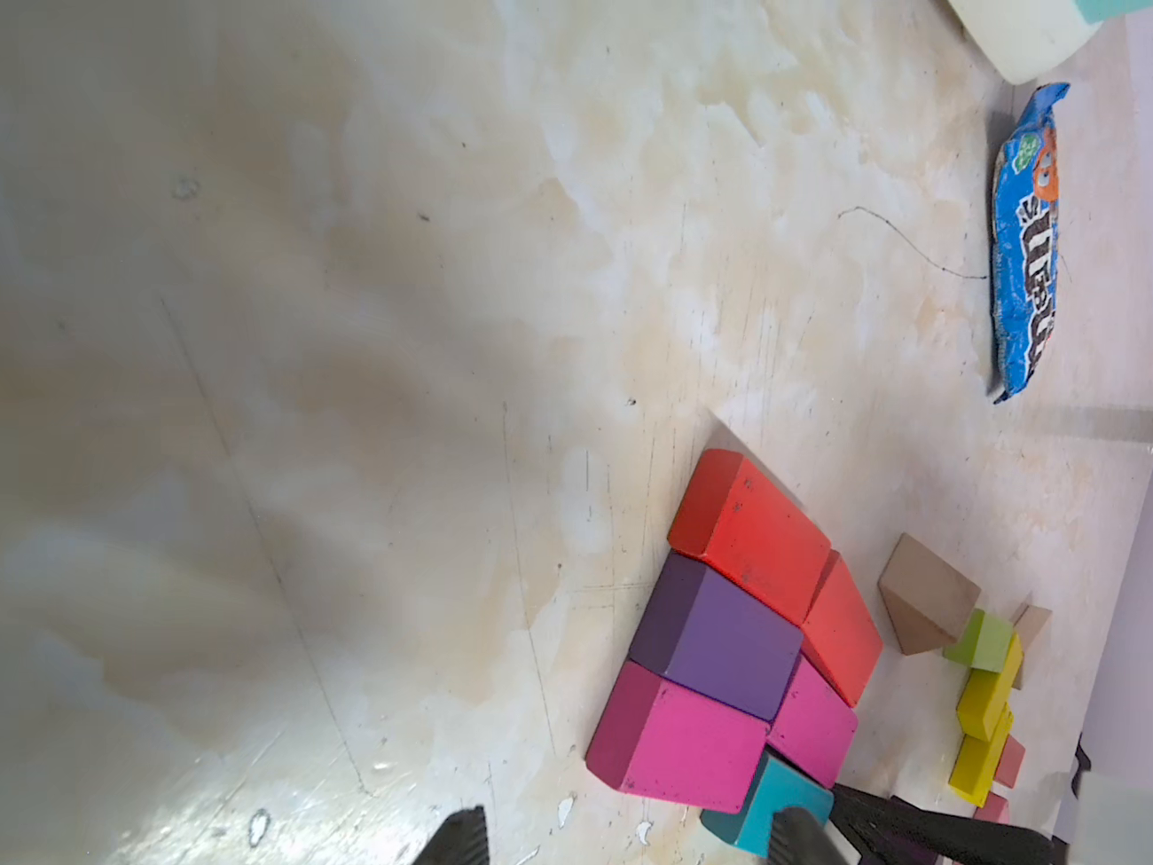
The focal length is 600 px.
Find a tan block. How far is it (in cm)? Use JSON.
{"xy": [930, 596], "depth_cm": 26.1}
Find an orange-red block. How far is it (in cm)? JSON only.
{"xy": [741, 526], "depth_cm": 16.4}
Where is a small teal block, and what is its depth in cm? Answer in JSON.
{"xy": [783, 789], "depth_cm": 20.3}
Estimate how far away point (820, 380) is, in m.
0.205
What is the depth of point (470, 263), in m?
0.117
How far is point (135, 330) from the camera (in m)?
0.086
